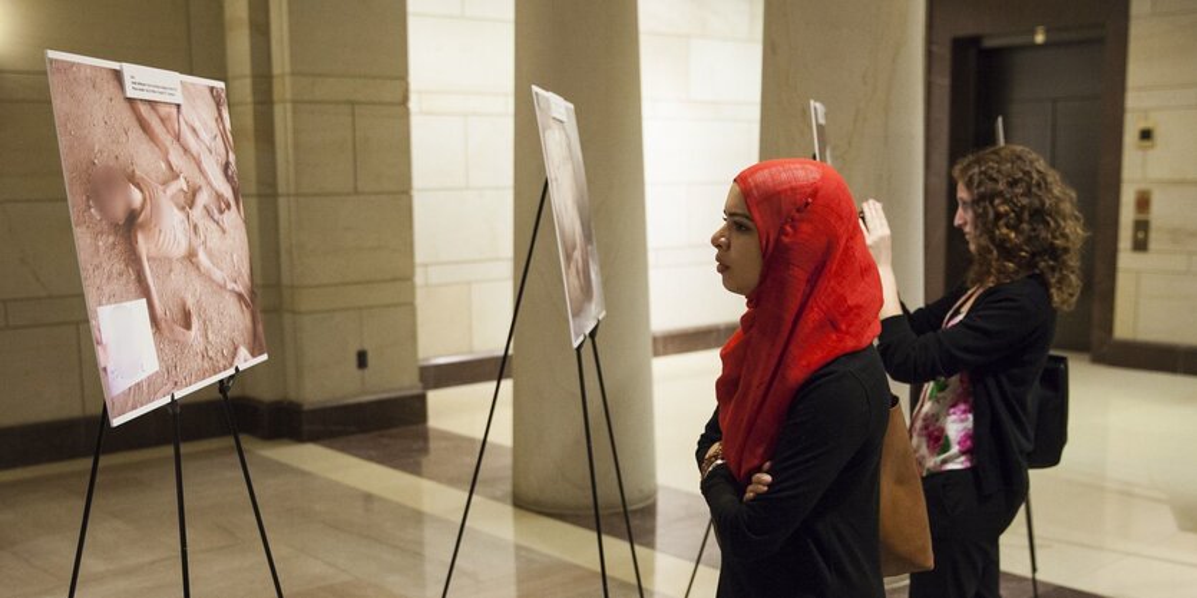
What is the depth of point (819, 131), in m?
4.527
